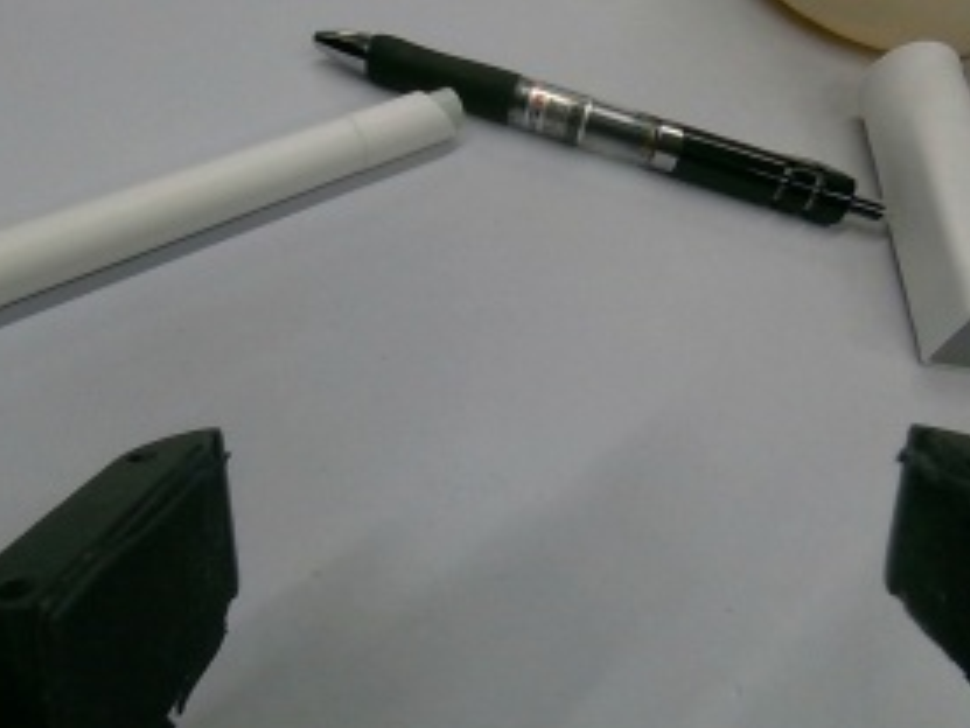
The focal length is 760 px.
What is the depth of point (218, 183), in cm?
15.9
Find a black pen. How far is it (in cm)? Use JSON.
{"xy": [793, 183], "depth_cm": 18.1}
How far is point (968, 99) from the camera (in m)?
0.187
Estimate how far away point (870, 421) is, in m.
0.159
